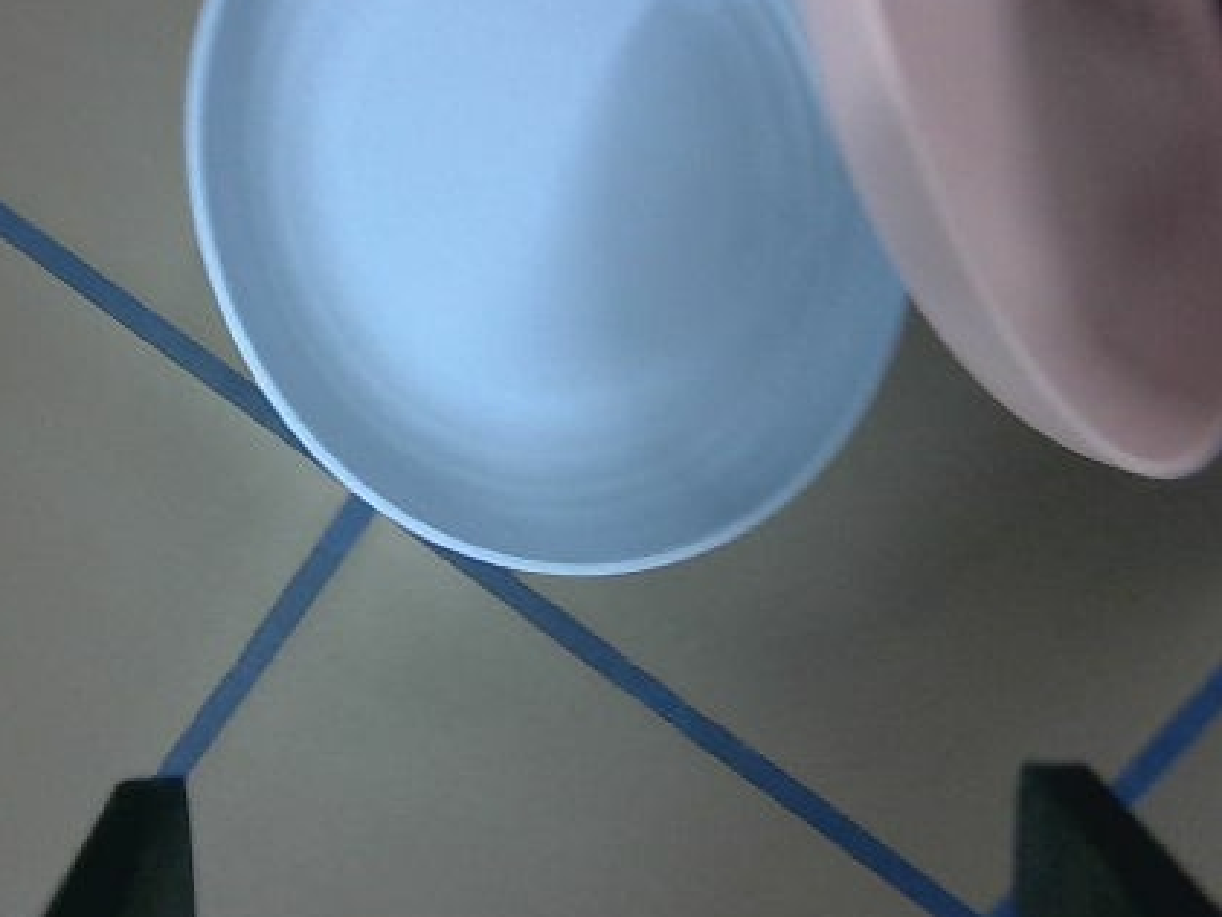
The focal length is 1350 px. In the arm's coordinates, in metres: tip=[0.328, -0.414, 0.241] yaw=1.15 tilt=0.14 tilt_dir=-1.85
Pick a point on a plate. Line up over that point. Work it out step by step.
Plate: pixel (550, 268)
Spot straight below the gripper: (652, 414)
Offset right in the picture ≈ -0.029 m
Offset up in the picture ≈ 0.040 m
Picture right, in the arm's axes = (cos(yaw), sin(yaw)) = (cos(1.15), sin(1.15)) = (0.408, 0.913)
Picture up, in the arm's axes = (-sin(yaw), cos(yaw)) = (-0.913, 0.408)
Move = offset right × picture right + offset up × picture up = -0.029 × (0.408, 0.913) + 0.040 × (-0.913, 0.408) = (-0.048, -0.010) m
Target = tip + move = (0.328, -0.414) + (-0.048, -0.010) = (0.280, -0.424) m
Distance to move = √((-0.048)² + (-0.010)²) = 0.049 m
Lined up to begin with (within 0.02 m)? 0.049 ≥ 0.02, so no
